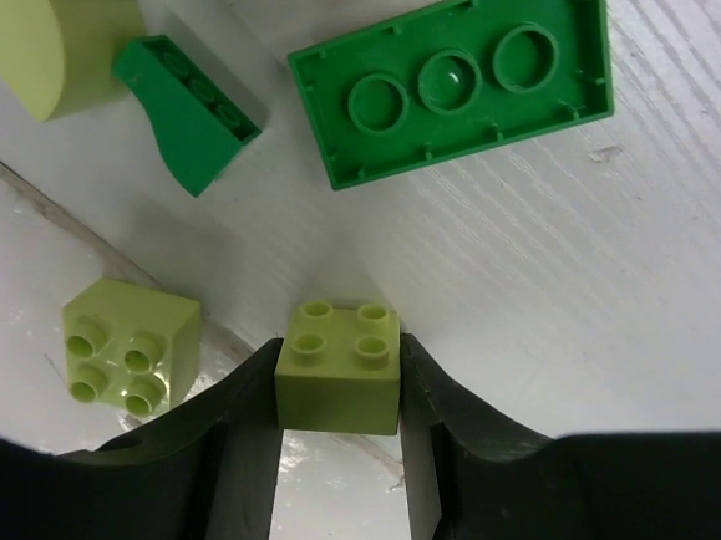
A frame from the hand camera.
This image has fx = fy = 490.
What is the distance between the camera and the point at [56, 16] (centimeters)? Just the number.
9.0
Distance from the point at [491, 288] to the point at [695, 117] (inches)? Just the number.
2.5
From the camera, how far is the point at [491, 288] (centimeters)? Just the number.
14.0
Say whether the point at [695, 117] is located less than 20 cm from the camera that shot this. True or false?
True.
